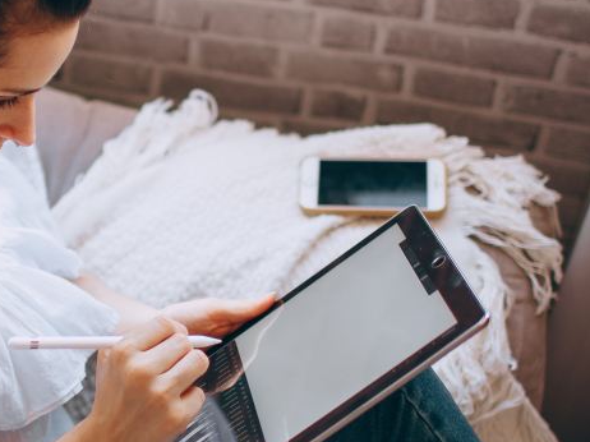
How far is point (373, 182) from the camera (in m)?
1.376
